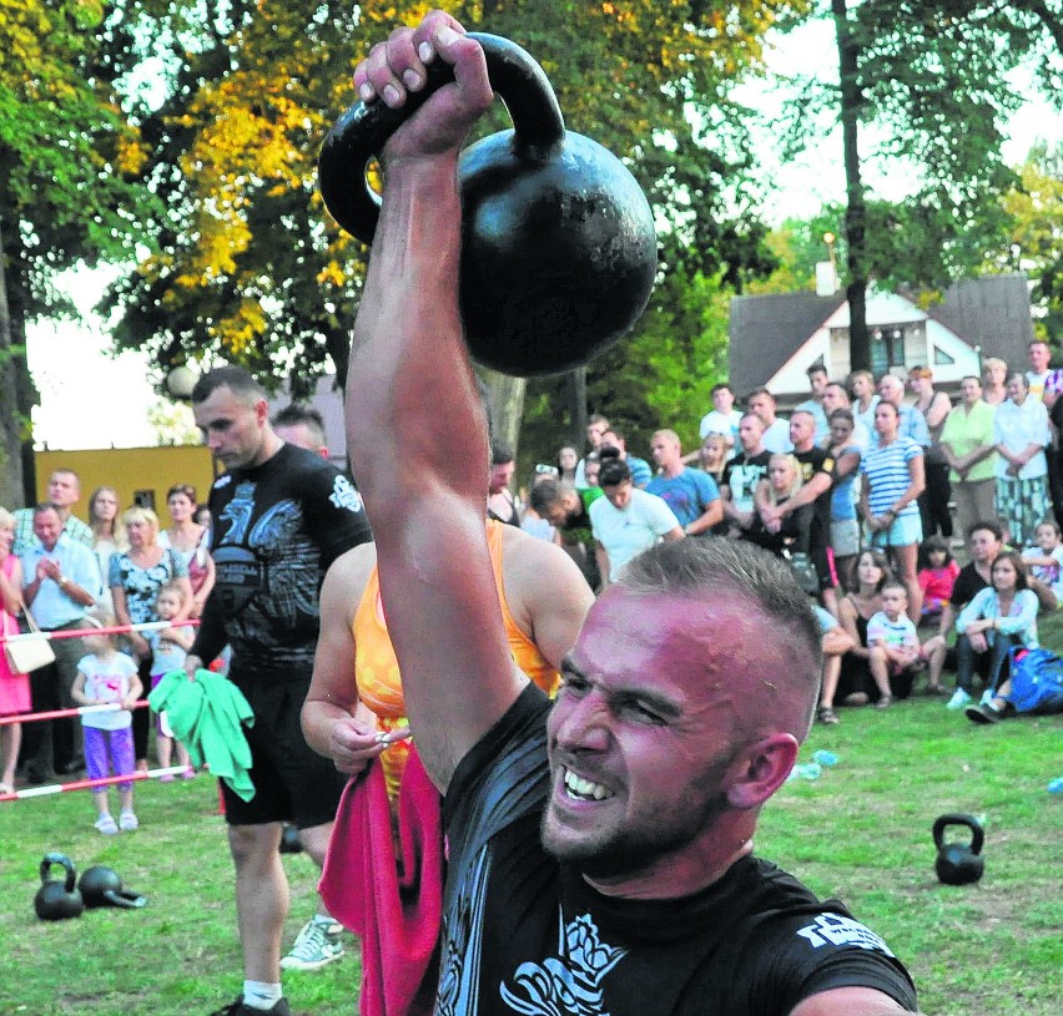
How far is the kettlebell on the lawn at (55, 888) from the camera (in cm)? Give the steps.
Edge pixels: (59, 853), (59, 921)
True size ≈ 30.9 cm
Apparent size = 921 - 853 = 68 px
Focal length ≈ 1560 px
Depth = focal length · true size / apparent size = 1560 · 30.9 / 68 = 708.9 cm
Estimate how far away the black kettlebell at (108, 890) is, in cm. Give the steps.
Edge pixels: (81, 898), (146, 898)
True size ≈ 30.4 cm
Apparent size = 146 - 81 = 65 px
Depth = focal length · true size / apparent size = 1560 · 30.4 / 65 = 729.6 cm
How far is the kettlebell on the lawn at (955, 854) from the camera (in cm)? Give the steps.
Edge pixels: (958, 813), (958, 886)
True size ≈ 30.4 cm
Apparent size = 886 - 813 = 73 px
Depth = focal length · true size / apparent size = 1560 · 30.4 / 73 = 649.6 cm
